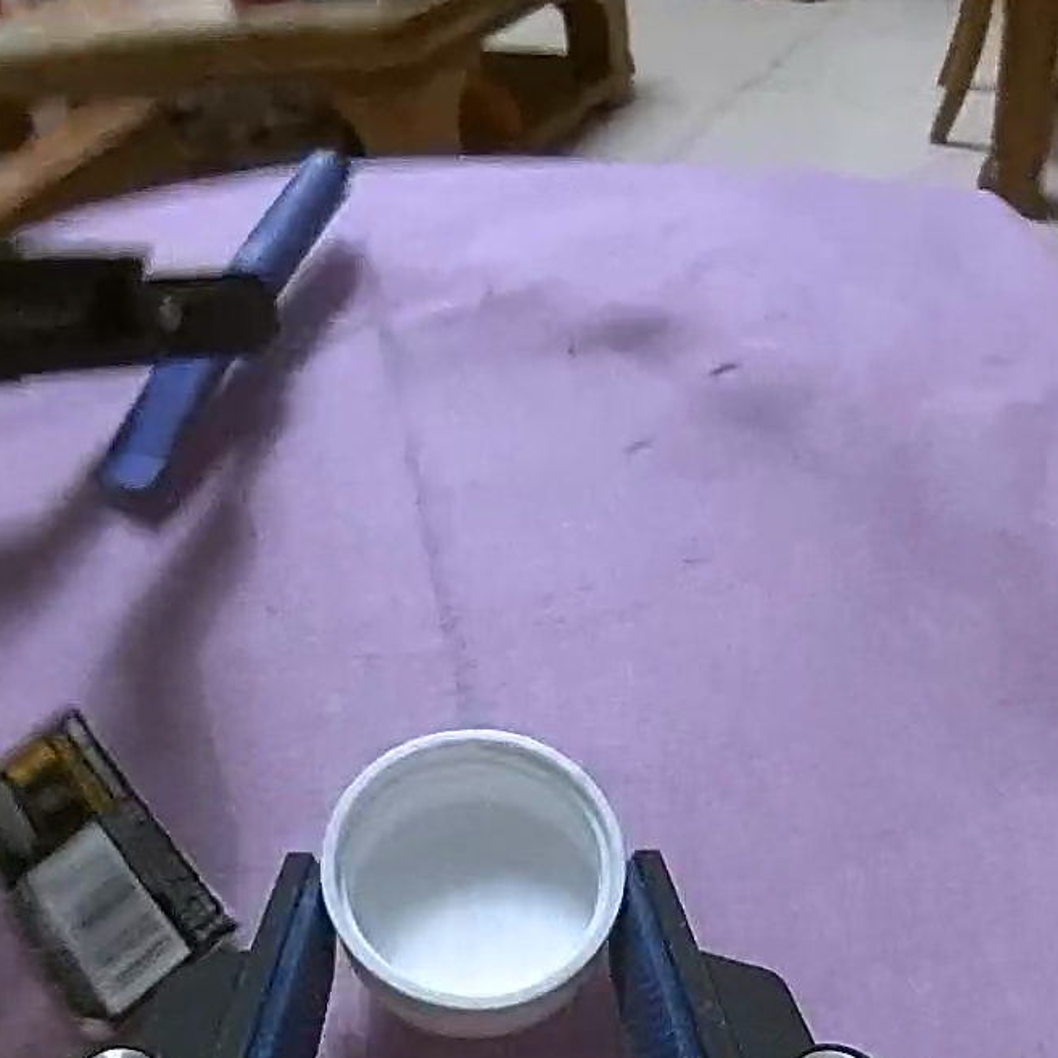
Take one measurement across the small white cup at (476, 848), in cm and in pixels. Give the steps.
Actual size ≈ 3.7 cm
Opposite edges: (440, 1034), (500, 732)
Size in the image = √((500 - 440)² + (1034 - 732)²) = 308 px
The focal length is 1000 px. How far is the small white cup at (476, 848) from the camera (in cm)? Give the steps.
Distance from the camera = focal length · actual size / size in the image = 1000 · 3.7 / 308 = 12.0 cm
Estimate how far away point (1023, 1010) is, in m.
0.103
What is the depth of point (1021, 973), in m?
0.106
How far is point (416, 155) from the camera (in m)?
1.516
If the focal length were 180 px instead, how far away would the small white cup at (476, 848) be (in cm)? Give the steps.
Distance from the camera = focal length · actual size / size in the image = 180 · 3.7 / 308 = 2.2 cm
